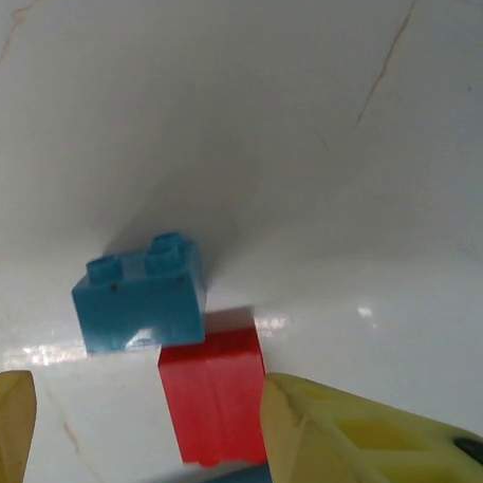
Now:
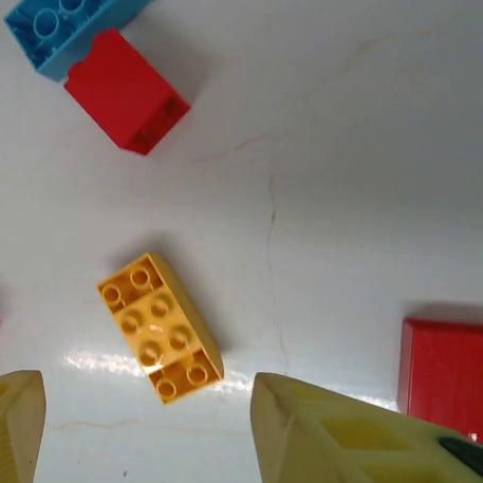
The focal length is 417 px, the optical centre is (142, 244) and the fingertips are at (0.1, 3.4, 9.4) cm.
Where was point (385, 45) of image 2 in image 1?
[40, 9]
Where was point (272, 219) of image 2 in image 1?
out of view
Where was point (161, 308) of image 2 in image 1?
out of view
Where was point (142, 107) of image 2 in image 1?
out of view
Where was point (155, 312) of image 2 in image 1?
out of view
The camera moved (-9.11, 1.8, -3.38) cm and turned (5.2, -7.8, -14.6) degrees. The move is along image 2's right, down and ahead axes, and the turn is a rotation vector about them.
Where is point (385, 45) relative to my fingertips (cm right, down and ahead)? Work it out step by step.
In image 1: (40, 9)
Lens distortion: small
Without the rotation = (40, 9) rotated by (-5.2, 7.8, 14.6) degrees = (155, 49)
Parallax in x = 155 - 385 = -230 px
Pixels from centre = 155 - 142 = 13 px
Depth = (focal length · move right - pixels from centre · move ahead) / parallax = (417 · (-9.11) - 13 · (-3.38)) / (-230) = (-3798.87 - (-43.94)) / (-230) = -3754.93 / (-230) = 16.3 cm
Right of the camera ≈ 9.6 cm
Down from the camera ≈ -7.9 cm
From the fingertips = (right, down, depth) - fingertips = (9.6, -7.9, 16.3) - (0.1, 3.4, 9.4) = (9.5, -11.3, 6.9) cm
Is that point where the fingertips would close? no
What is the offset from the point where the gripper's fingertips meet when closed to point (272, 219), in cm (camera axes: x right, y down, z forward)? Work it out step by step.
In image 1: out of view, so can't triangulate
Depth ≈ 18.2 cm
Right of the camera = (x - centre x) · depth / focal length = (272 - 142) · 18.2 / 417 = 5.7 cm
Down from the camera = (y - centre y) · depth / focal length = (219 - 244) · 18.2 / 417 = -1.1 cm
From the fingertips = (right, down, depth) - fingertips = (5.7, -1.1, 18.2) - (0.1, 3.4, 9.4) = (5.6, -4.5, 8.8) cm
Is that point where the fingertips would close? no
